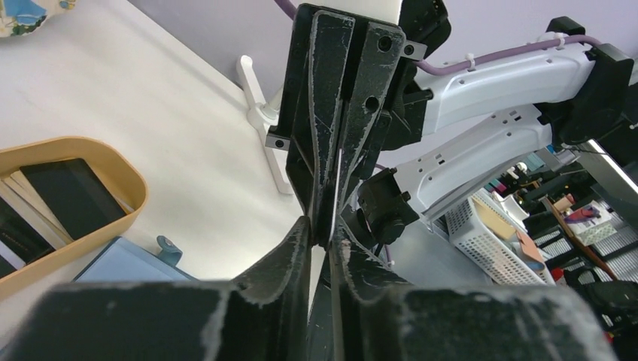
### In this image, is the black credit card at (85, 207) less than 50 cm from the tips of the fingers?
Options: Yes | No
Yes

